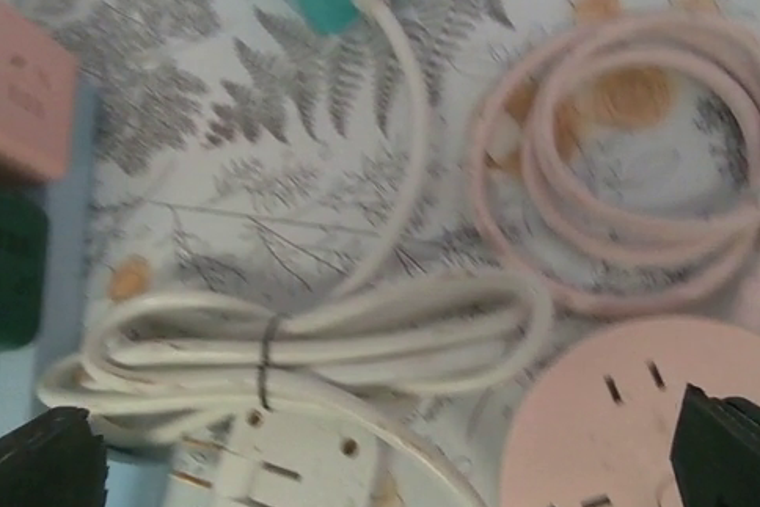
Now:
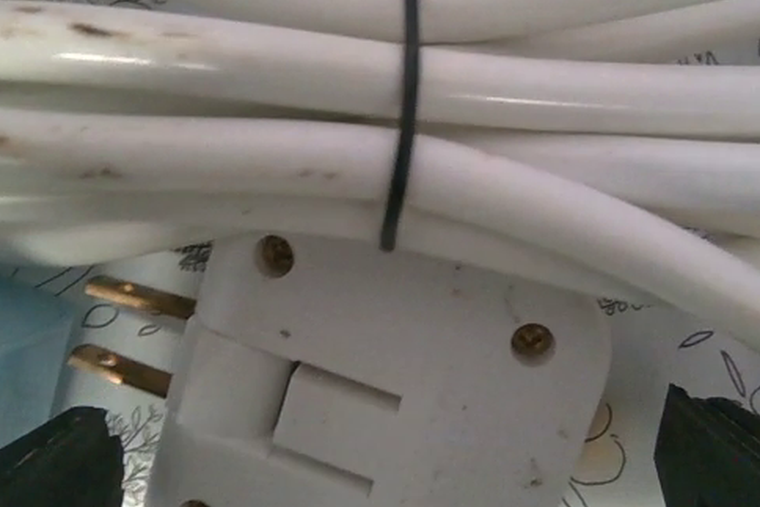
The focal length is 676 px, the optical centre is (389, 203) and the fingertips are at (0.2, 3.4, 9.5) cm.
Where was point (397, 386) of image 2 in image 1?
[299, 470]
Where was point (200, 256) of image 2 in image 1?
[224, 423]
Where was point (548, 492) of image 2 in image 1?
out of view
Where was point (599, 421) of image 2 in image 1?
[384, 484]
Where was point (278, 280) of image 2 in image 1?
[256, 428]
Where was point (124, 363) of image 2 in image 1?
[190, 476]
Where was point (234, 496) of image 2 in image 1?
out of view
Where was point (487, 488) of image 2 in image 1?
out of view
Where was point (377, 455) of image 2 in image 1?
[291, 502]
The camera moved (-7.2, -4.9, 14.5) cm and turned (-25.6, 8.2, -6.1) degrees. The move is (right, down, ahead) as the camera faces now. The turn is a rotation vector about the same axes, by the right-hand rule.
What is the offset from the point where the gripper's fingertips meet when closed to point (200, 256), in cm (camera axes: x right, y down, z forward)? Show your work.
In image 1: (224, 423)
Lens distortion: small
Without the rotation = (224, 423) rotated by (25.6, -8.2, 6.1) degrees = (117, 92)
Parallax in y = 92 - 256 = -164 px
Pixels from centre = 92 - 203 = -111 px
Depth = (focal length × move down - pixels from centre × move ahead) / parallax = (676 × (-4.9) - (-111) × 14.5) / (-164) = (-3312.4 - (-1609.5)) / (-164) = -1702.9 / (-164) = 10.4 cm
Right of the camera = (x - centre x) × depth / focal length = (200 - 389) × 10.4 / 676 = -2.9 cm
Down from the camera = (y - centre y) × depth / focal length = (256 - 203) × 10.4 / 676 = 0.8 cm
From the fingertips = (right, down, depth) - fingertips = (-2.9, 0.8, 10.4) - (0.2, 3.4, 9.5) = (-3.1, -2.6, 0.9) cm
Between the fingers? no
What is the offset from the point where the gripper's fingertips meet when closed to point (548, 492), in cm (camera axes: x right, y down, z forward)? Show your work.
In image 1: out of view, so can't triangulate
Estimated depth ≈ 8.6 cm
Right of the camera = (x - centre x) × depth / focal length = (548 - 389) × 8.6 / 676 = 2.0 cm
Down from the camera = (y - centre y) × depth / focal length = (492 - 203) × 8.6 / 676 = 3.7 cm
From the fingertips = (right, down, depth) - fingertips = (2.0, 3.7, 8.6) - (0.2, 3.4, 9.5) = (1.8, 0.3, -0.9) cm
Between the fingers? yes
